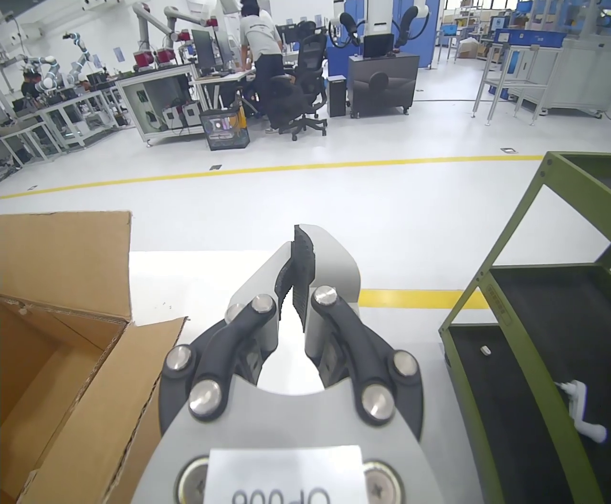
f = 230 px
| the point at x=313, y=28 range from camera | 2.64 meters |
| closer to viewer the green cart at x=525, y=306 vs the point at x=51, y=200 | the green cart at x=525, y=306 |
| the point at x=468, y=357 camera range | 0.73 meters |
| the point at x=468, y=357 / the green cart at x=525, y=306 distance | 0.33 meters |
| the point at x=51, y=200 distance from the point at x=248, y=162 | 2.21 meters |
